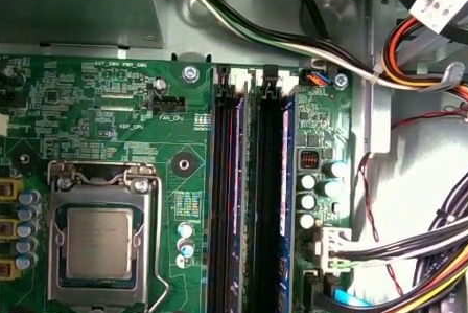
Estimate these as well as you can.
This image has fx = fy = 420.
**Question:** If you read the photo like a line of Hebrew text, does the processor socket near (101, 238) come after or before the middle?
**Answer:** after

**Question:** Would the processor socket near (101, 238) sit on the right once the photo is rotated through 180 degrees?
**Answer:** yes

**Question:** Splitting the photo down the middle, which half would be safe to throw away if the part of the green motherboard near (91, 112) is needed, right or left?
**Answer:** right

